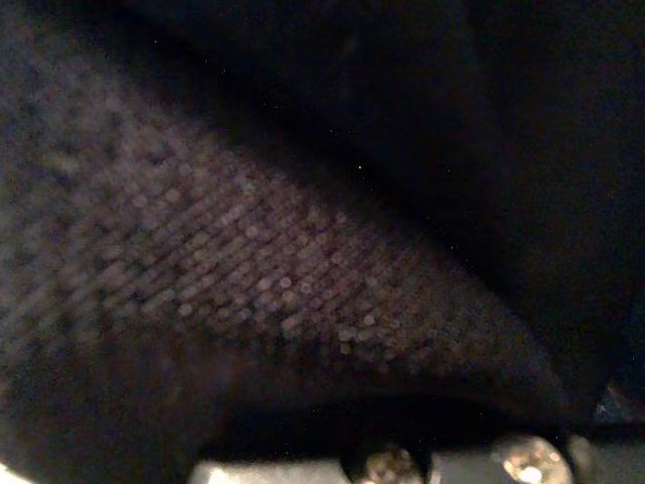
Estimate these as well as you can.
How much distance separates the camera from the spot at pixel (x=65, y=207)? 7.3 centimeters
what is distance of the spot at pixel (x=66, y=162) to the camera 7.2 centimeters
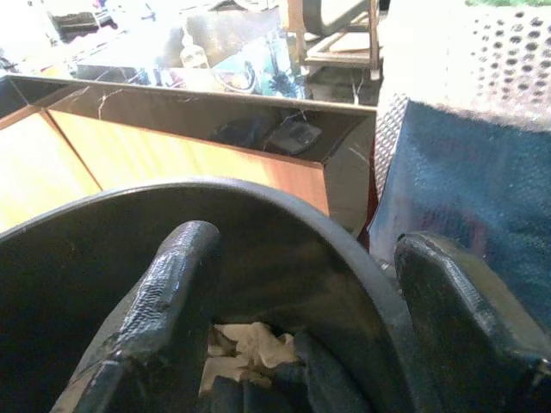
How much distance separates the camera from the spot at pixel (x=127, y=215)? 24.0 centimeters
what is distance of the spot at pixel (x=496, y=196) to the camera 24.5 centimeters
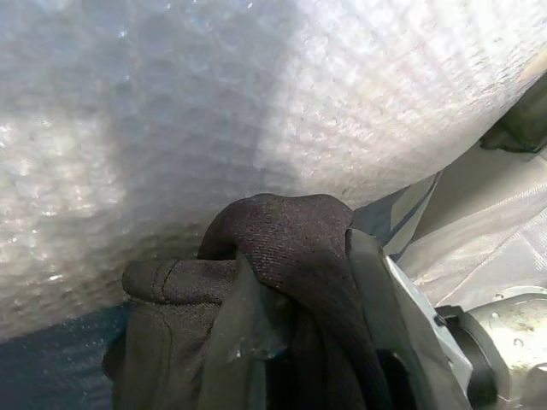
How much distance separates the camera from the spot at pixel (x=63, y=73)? 6.8 centimeters
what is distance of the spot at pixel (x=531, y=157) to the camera 47.8 centimeters
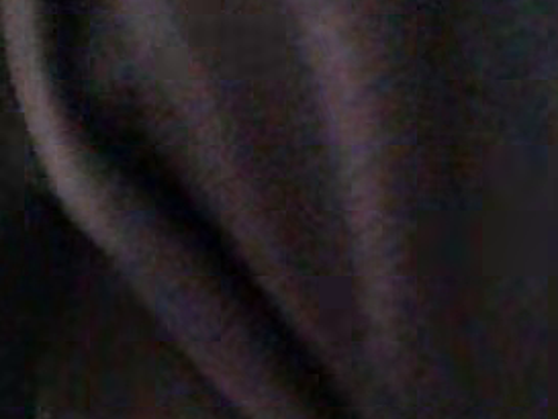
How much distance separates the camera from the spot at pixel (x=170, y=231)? 8.2 centimeters
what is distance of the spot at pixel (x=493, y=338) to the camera 7.9 centimeters
